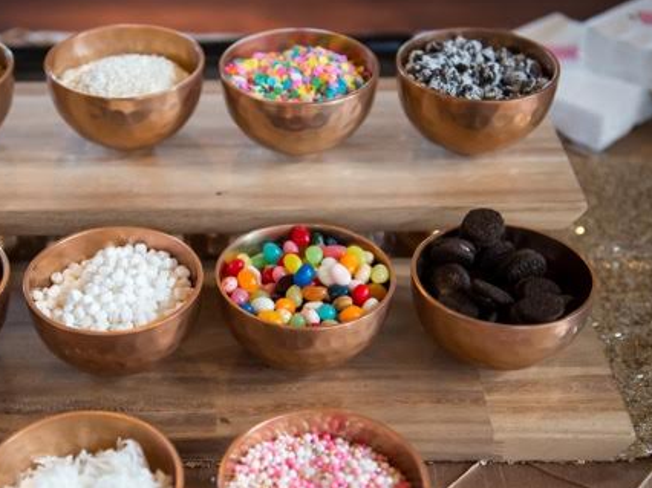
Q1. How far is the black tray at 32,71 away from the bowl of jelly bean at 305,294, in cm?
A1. 45.2

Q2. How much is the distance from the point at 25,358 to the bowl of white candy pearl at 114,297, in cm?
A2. 9.1

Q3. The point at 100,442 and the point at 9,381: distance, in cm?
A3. 11.2

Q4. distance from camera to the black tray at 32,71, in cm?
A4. 135.3

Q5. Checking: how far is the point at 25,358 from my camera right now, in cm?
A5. 104.7

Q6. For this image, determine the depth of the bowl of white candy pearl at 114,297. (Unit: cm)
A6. 99.8

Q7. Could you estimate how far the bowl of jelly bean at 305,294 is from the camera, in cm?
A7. 100.8

